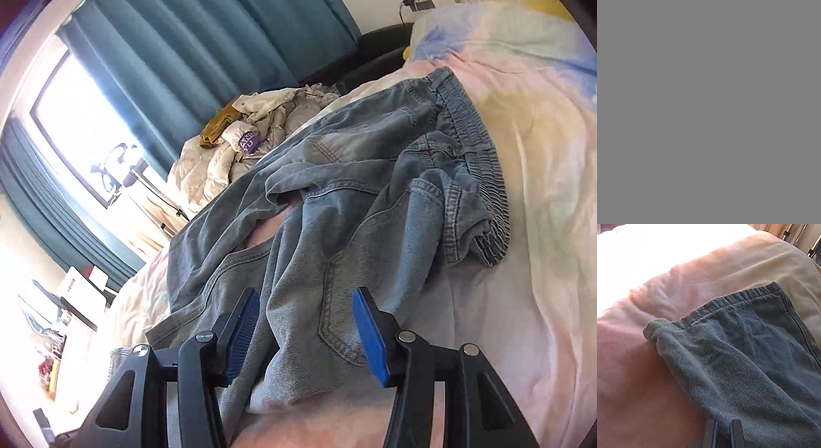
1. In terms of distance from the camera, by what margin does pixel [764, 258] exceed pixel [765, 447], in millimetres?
228
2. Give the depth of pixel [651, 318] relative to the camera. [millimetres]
230
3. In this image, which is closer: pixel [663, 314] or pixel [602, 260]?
pixel [663, 314]
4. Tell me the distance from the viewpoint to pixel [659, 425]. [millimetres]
157
